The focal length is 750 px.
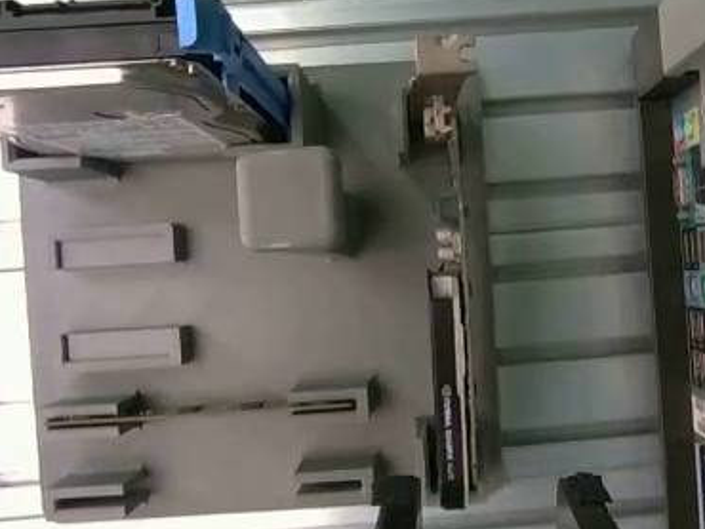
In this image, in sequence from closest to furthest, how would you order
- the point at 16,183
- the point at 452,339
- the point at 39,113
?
the point at 39,113
the point at 452,339
the point at 16,183

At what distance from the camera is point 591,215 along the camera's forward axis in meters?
0.348

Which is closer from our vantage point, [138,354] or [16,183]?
[138,354]

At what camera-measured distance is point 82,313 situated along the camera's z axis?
366 millimetres

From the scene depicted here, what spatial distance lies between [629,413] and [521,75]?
0.560 ft

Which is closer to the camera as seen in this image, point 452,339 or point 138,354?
point 452,339

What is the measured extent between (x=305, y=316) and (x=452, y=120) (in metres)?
0.129

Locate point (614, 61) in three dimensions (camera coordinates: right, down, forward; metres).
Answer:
(0.125, -0.097, 0.345)

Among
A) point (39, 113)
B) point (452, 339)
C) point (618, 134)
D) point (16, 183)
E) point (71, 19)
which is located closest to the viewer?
point (71, 19)

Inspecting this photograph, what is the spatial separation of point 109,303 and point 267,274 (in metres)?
0.074

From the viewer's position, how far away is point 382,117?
1.166 feet

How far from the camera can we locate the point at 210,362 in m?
0.361

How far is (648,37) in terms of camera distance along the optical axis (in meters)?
0.309

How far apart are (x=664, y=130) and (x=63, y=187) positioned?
27.7 cm

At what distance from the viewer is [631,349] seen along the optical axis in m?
0.345

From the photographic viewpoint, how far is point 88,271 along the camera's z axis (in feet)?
1.200

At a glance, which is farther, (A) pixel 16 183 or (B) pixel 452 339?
(A) pixel 16 183

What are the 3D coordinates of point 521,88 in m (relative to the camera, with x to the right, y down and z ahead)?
(0.081, -0.084, 0.352)

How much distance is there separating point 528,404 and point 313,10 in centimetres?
21.5

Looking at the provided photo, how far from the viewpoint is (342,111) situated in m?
0.358

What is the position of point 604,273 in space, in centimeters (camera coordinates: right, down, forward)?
(12.1, 0.4, 34.7)

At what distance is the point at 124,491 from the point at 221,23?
0.222 metres

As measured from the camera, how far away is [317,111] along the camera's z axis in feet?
1.149
